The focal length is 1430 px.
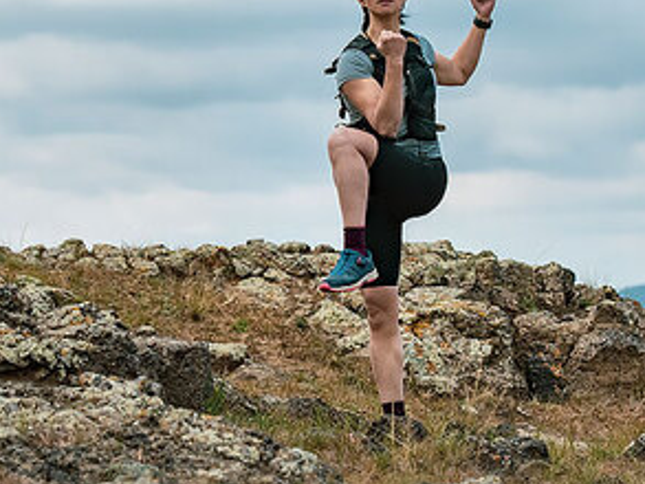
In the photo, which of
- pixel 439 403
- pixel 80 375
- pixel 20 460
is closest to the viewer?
pixel 20 460

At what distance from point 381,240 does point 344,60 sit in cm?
145

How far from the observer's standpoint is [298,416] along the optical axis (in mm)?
12950

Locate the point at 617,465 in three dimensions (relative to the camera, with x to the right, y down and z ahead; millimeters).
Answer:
(2483, 1878, 12036)

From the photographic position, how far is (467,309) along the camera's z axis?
16658mm

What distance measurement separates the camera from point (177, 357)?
13.1 metres

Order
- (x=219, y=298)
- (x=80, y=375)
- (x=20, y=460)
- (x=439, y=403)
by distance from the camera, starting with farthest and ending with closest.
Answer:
(x=219, y=298)
(x=439, y=403)
(x=80, y=375)
(x=20, y=460)

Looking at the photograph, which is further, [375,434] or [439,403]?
[439,403]

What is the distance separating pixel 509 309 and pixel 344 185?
24.8ft

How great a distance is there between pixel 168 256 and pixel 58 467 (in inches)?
358

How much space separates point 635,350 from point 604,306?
1.61 m

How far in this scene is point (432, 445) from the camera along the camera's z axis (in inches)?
456

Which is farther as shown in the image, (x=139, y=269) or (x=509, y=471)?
(x=139, y=269)

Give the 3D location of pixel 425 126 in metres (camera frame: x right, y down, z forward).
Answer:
(0.83, -0.93, 11.40)

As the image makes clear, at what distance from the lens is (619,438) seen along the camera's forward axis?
1374 cm

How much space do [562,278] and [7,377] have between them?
8947 mm

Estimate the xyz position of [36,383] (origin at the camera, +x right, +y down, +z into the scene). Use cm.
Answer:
(-243, 120, 1237)

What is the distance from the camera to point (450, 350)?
15744mm

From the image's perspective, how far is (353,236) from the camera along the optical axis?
10886 millimetres

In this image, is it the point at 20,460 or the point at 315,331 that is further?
the point at 315,331

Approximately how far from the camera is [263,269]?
1900cm

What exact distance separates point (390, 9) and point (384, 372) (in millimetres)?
2932

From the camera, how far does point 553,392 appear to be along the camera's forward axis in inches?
615
